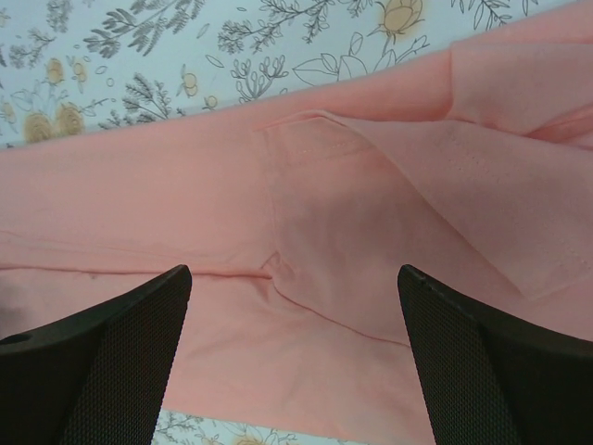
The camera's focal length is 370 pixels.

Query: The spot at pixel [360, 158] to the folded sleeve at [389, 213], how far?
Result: 3.3 centimeters.
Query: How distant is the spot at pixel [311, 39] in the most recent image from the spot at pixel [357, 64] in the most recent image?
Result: 2.8 centimeters.
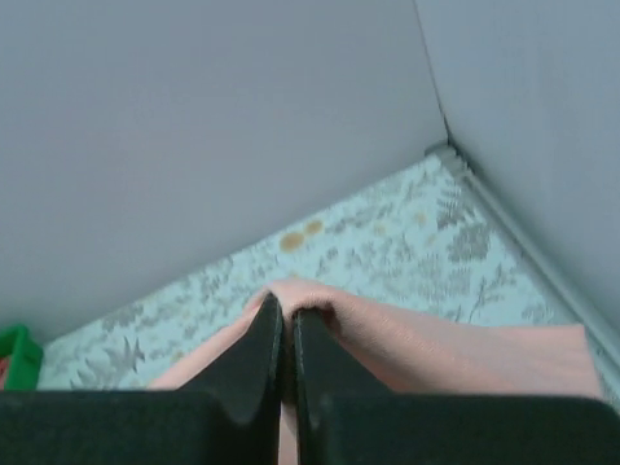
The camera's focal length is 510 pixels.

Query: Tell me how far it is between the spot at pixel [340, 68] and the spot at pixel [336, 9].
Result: 7.5 centimeters.
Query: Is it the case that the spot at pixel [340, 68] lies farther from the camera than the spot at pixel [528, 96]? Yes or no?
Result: Yes.
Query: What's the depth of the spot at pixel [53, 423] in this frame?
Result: 3.2 centimeters.
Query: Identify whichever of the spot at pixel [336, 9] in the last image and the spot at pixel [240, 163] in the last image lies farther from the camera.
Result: The spot at pixel [240, 163] in the last image.
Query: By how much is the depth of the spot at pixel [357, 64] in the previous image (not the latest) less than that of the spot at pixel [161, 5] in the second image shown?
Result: 37.8 centimeters.
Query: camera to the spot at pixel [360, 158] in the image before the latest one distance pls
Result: 19.3 centimeters.
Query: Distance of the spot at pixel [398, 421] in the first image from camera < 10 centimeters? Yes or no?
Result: No.
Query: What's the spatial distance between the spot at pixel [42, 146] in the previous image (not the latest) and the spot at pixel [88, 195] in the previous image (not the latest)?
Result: 5.9 centimeters.
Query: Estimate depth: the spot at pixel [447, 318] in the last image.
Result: 59.7 centimeters.
